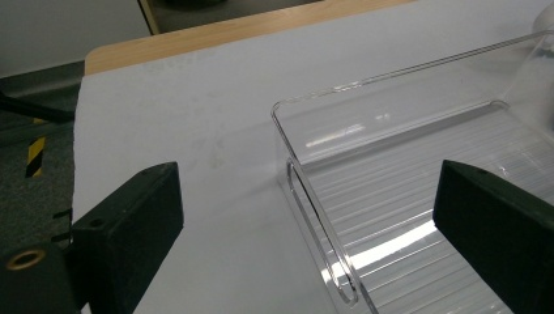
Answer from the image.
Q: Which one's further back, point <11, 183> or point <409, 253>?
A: Point <11, 183> is more distant.
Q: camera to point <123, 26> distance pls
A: 122.8 cm or so.
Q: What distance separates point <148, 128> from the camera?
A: I'd estimate 28.3 cm.
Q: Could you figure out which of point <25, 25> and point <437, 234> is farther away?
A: That would be point <25, 25>.
